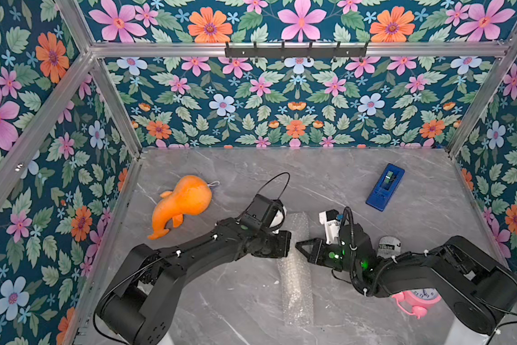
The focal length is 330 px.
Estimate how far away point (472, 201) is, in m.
1.14
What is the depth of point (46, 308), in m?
0.81
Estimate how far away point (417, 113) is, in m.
1.15
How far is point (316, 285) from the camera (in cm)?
90.5
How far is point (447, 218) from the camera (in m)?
1.05
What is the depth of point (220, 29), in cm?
91.9
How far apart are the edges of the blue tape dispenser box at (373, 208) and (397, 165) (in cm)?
16.4
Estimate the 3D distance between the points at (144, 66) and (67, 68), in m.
0.20
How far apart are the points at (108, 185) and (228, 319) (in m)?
0.61
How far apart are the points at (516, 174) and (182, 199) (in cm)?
97.2
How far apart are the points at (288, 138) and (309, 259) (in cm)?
53.9
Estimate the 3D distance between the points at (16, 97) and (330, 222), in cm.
77.2
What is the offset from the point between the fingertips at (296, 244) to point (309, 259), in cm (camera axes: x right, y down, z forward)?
2.5, 1.8, -9.0
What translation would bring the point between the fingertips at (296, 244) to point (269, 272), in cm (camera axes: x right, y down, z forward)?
-7.7, 7.8, 1.2
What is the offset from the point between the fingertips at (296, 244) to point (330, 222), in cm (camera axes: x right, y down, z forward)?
8.4, -6.8, -5.2
